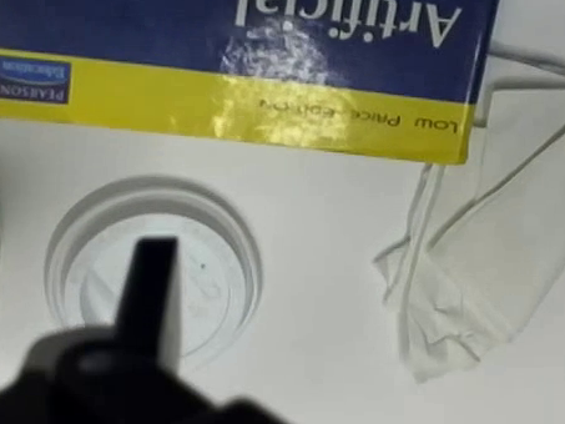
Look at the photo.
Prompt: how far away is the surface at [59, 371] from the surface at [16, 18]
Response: 0.215m

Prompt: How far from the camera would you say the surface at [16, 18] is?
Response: 0.301m

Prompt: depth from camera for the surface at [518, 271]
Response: 0.409m

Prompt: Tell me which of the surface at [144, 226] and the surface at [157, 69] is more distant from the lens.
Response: the surface at [144, 226]

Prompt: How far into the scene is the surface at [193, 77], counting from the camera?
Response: 0.319m

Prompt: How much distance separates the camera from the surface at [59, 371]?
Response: 0.113m

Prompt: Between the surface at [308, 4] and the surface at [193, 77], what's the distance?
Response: 0.048m

